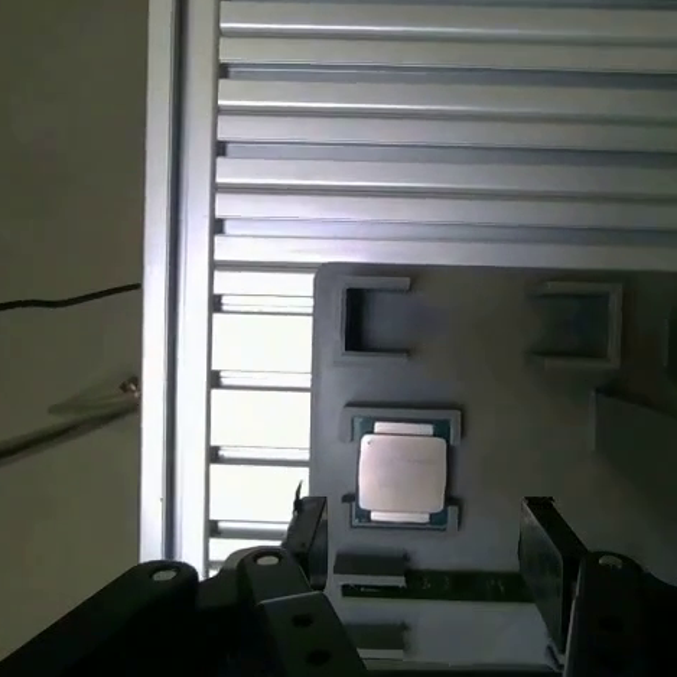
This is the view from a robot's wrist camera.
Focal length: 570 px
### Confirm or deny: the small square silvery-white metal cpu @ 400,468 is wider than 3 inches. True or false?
False

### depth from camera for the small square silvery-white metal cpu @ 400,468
0.275 meters

